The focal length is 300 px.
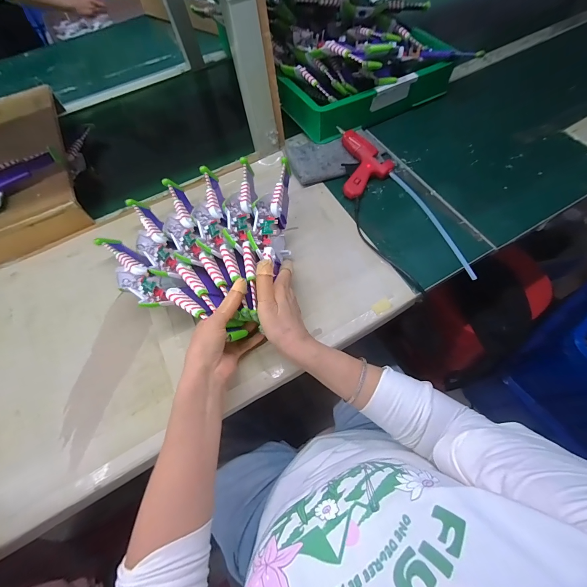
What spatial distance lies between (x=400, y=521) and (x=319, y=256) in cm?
37.2

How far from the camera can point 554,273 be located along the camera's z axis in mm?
1051

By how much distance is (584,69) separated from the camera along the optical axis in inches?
24.80

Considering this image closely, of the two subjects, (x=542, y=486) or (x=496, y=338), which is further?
(x=496, y=338)

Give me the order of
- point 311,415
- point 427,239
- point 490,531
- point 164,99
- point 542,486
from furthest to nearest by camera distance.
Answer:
1. point 164,99
2. point 311,415
3. point 427,239
4. point 542,486
5. point 490,531

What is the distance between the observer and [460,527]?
0.194m

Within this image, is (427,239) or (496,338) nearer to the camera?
(427,239)

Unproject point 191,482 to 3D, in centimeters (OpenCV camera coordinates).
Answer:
(-10.3, 19.1, 32.0)

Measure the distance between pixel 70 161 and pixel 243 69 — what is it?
43.2 cm

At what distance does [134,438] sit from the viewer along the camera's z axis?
1.335ft

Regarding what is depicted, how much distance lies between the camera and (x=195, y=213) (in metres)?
0.453

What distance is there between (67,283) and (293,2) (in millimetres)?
709

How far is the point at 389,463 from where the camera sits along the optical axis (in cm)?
26.1

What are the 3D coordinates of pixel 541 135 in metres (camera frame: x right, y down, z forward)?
(0.517, -0.330, 0.590)

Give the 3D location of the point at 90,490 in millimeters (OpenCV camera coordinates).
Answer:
(-246, 237, 386)

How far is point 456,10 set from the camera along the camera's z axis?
1.280 metres

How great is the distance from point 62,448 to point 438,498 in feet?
1.463

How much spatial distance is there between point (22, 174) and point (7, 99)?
33.1cm

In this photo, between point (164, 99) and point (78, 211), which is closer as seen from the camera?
point (78, 211)

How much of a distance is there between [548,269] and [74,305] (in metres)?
1.410

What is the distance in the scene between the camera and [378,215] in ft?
1.753

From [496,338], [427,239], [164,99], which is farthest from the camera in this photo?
[164,99]

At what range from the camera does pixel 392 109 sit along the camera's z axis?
0.628m
